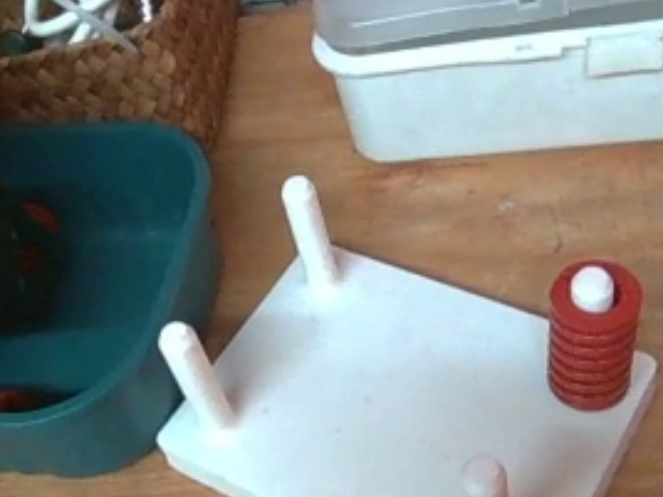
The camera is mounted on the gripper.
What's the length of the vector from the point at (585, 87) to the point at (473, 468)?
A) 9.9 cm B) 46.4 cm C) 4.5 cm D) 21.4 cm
D

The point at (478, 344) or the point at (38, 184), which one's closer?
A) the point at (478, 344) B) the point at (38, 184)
A

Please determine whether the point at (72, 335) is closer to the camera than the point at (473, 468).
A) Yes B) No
B

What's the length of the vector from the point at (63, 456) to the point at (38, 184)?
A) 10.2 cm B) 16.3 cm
B

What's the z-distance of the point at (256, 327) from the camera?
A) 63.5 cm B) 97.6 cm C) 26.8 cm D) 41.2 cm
D

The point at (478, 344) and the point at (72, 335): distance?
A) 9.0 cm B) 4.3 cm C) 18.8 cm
C

